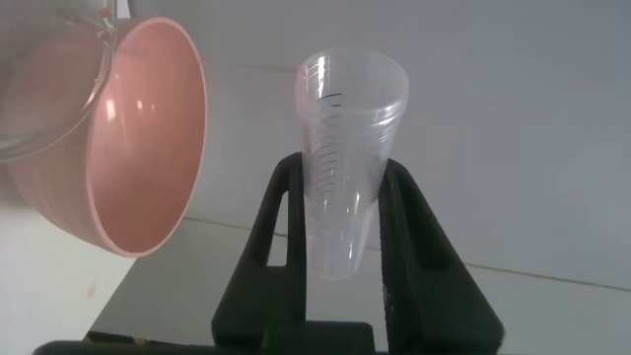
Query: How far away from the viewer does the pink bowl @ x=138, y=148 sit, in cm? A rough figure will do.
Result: 25cm
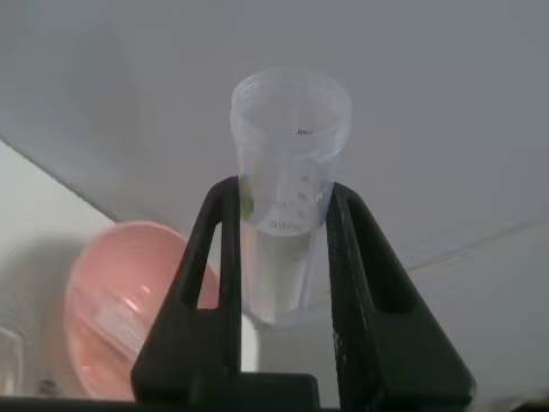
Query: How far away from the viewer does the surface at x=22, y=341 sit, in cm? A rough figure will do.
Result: 24cm
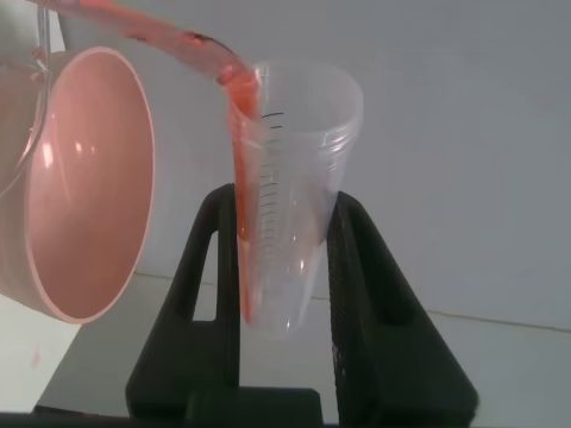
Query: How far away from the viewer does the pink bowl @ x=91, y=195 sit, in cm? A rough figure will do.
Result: 26cm
